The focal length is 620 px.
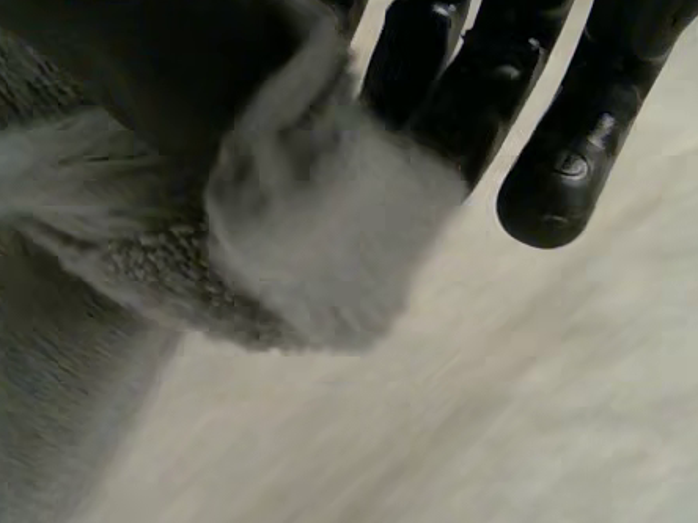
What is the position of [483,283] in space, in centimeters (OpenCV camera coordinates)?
(13.2, 2.1, 60.6)

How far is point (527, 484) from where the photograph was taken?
51.0cm

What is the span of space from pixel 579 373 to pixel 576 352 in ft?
0.063

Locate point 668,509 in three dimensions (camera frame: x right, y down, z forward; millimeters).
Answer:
(251, 195, 483)

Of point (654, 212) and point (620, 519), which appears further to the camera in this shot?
point (654, 212)

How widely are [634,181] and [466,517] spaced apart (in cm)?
37.2

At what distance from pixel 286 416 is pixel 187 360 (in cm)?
12.4

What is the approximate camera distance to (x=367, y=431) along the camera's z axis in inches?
21.96

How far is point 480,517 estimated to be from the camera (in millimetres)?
505

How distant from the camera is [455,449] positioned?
53.6 cm

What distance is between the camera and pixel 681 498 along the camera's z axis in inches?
19.10

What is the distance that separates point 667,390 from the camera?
525mm

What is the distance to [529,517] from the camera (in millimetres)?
498

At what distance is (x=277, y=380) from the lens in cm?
59.7

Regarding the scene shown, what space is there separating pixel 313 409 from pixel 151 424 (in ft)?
0.522

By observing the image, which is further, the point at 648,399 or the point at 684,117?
the point at 684,117

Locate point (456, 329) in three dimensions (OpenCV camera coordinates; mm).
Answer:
(102, 64, 588)

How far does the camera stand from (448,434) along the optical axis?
1.781 feet

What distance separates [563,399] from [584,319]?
0.079 metres

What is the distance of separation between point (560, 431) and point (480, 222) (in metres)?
0.223
